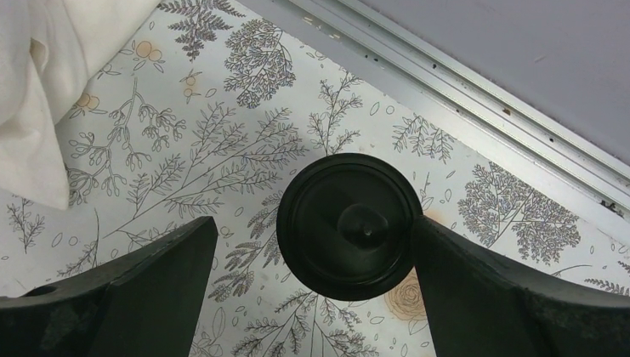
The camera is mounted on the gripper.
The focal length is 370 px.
Euclidean distance the surface at (275,292) to the surface at (223,309): 3.7 cm
the surface at (94,28) → the surface at (352,32) length: 19.2 cm
est. distance the surface at (506,196) to the surface at (610,286): 9.6 cm
